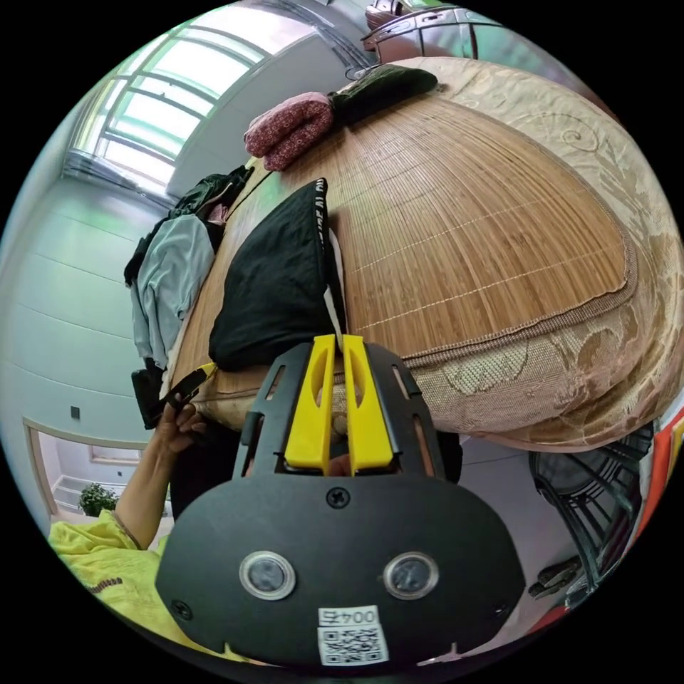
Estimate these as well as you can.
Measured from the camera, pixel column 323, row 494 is 4.5 cm away.
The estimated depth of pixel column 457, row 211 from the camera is 15.3 cm.
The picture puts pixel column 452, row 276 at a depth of 14.8 cm.
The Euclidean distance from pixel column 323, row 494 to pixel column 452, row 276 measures 17.5 cm.
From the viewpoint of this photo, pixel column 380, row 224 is 20.8 cm away.
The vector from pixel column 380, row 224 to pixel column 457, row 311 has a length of 14.1 cm.
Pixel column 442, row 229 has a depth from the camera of 16.1 cm.
